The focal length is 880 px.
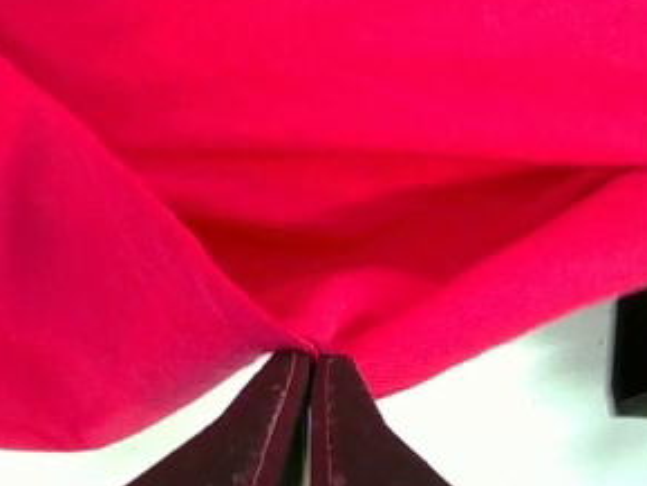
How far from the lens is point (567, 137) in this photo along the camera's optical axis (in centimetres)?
29.0

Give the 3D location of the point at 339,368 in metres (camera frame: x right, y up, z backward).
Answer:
(0.002, -0.019, -0.133)

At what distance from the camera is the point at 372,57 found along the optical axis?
25.9 centimetres

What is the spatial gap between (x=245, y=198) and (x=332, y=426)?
0.149 meters

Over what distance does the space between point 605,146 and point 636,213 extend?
3.4 cm

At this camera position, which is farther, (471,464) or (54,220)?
(471,464)

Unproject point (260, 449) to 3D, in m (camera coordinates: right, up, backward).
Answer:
(-0.007, -0.023, -0.098)

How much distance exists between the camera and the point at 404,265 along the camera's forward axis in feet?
0.851

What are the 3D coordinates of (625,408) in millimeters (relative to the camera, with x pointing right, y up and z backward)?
(86, -47, -244)

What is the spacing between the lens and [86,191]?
0.712ft

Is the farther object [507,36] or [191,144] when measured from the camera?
[507,36]

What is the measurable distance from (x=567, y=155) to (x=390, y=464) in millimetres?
215

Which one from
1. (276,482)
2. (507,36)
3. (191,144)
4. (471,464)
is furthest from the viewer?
(471,464)

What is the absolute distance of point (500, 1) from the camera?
272mm

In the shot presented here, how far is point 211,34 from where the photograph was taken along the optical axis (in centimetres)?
23.5

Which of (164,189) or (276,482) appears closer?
(276,482)

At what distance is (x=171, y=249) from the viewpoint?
21.4 cm

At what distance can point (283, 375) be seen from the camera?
0.129m

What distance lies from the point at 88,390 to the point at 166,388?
0.071 feet

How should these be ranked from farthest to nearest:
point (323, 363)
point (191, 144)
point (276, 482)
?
1. point (191, 144)
2. point (323, 363)
3. point (276, 482)

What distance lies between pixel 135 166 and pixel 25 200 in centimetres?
3.1

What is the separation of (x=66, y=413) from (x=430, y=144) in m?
0.131

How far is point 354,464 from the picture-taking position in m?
0.093
